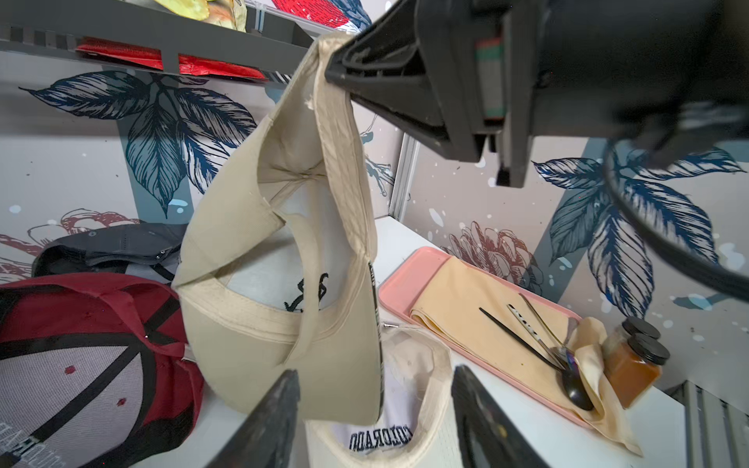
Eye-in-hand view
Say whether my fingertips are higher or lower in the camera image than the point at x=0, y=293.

Lower.

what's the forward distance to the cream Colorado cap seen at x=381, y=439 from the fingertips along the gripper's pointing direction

About 10.7 centimetres.

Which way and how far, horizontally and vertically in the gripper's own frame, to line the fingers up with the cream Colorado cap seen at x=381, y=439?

1.0 centimetres to the right; 25.6 centimetres down.

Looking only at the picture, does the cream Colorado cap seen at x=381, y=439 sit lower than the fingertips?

Yes.

